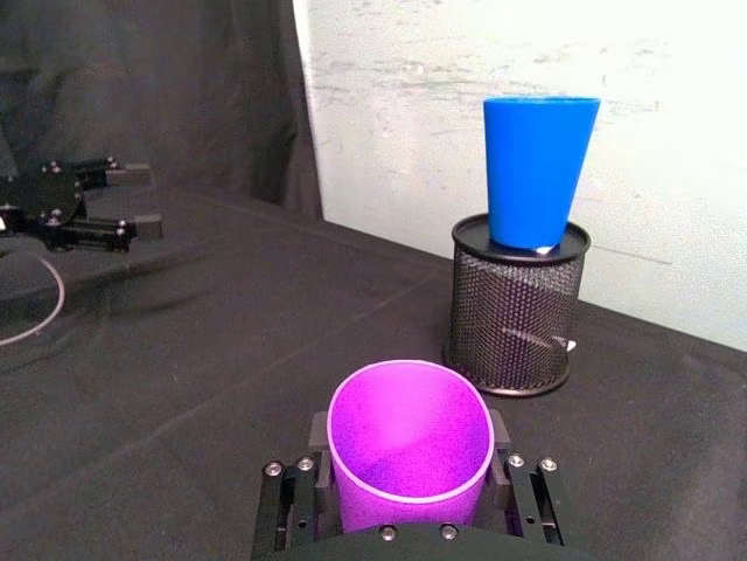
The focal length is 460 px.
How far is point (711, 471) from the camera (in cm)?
24.1
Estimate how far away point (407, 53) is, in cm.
78.8
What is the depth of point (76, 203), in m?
0.333
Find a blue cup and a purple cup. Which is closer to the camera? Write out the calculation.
Blue cup: at (538, 137), depth ~ 24.0 cm
Purple cup: at (409, 423), depth ~ 17.0 cm
Comparison: 17.0 < 24.0
Closer: purple cup
